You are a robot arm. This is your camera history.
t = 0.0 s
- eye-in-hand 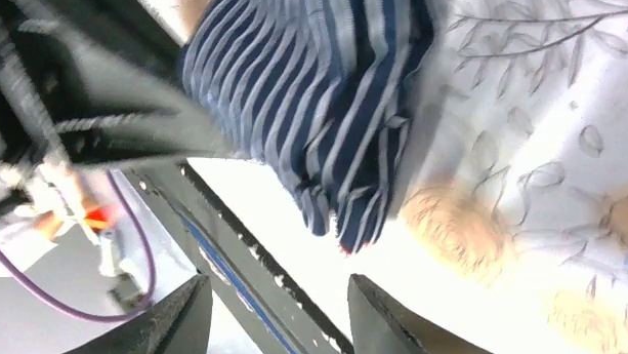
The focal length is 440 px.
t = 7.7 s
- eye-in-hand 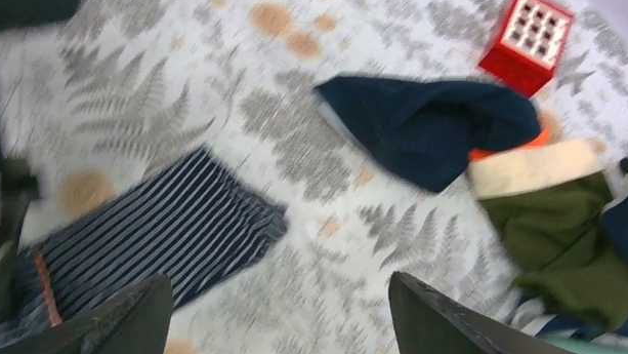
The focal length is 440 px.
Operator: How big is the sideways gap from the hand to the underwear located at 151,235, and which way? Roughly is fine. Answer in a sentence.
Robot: Measured left/right from the fingertips, the underwear located at 151,235 sits 10 centimetres left.
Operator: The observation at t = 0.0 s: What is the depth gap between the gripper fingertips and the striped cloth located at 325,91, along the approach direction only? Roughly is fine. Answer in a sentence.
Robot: Looking down the gripper's axis, the fingertips are behind the striped cloth located at 325,91 by 2 centimetres.
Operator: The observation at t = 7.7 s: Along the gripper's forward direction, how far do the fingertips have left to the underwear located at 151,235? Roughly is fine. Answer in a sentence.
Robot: Only counting the approach direction, the underwear located at 151,235 is forward of the fingertip plane by 13 centimetres.
